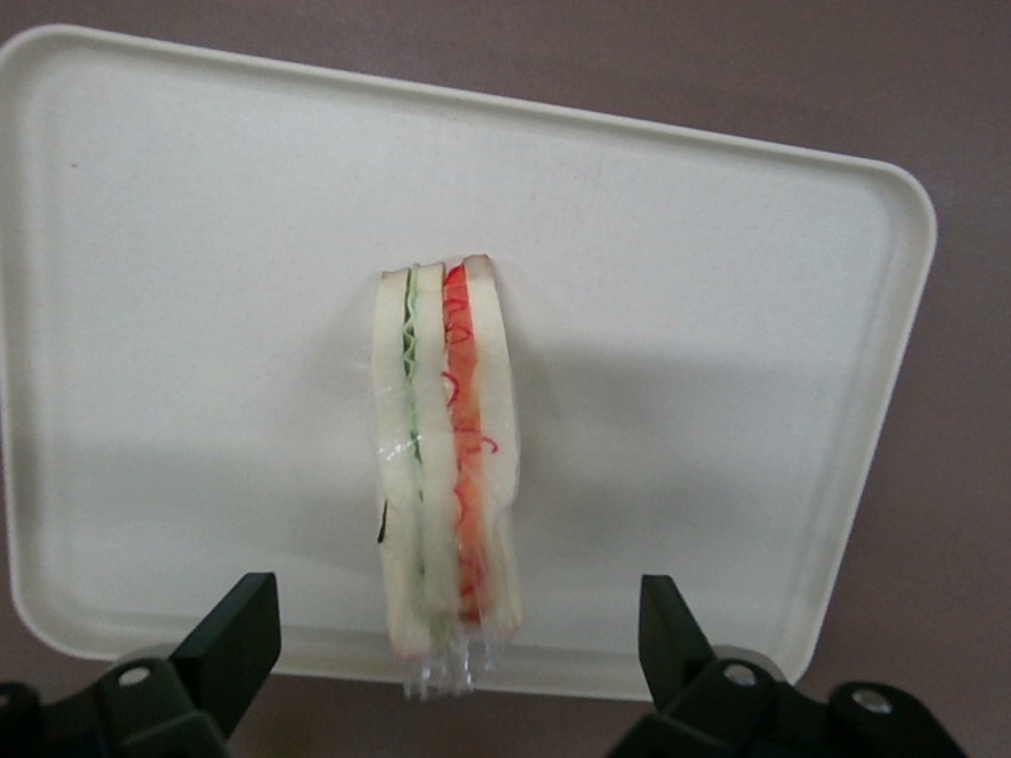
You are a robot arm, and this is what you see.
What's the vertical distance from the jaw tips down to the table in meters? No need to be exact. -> Approximately 0.12 m
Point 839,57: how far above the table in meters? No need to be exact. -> Approximately 0.00 m
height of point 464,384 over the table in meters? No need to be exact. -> Approximately 0.06 m
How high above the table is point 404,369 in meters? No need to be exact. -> Approximately 0.06 m
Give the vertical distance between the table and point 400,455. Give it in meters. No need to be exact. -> Approximately 0.07 m
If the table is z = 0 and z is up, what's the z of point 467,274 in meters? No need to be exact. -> Approximately 0.02 m
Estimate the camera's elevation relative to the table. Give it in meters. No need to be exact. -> Approximately 0.26 m
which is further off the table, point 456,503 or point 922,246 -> Point 456,503
